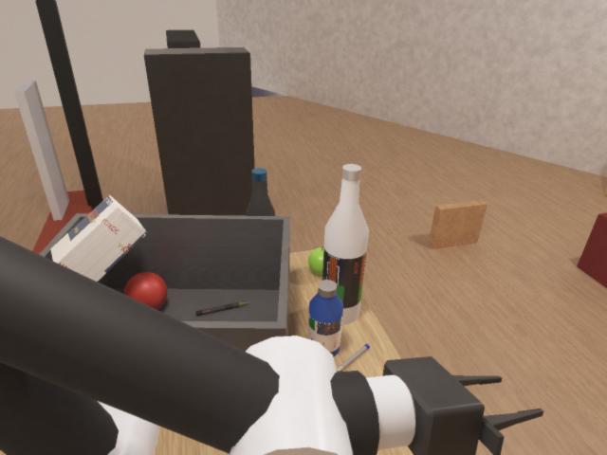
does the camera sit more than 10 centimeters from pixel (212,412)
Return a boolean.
True
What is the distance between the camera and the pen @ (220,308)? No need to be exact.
Depth: 83 centimeters.
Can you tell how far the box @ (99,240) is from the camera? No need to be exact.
It's 68 centimeters away.
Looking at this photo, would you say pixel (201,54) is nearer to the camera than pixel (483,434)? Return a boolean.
False
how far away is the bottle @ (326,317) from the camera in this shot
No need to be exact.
The camera is 69 centimeters from the bottle @ (326,317).
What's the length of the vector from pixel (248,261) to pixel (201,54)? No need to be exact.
That's roughly 122 centimeters.
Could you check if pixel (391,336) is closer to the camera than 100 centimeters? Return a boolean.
False
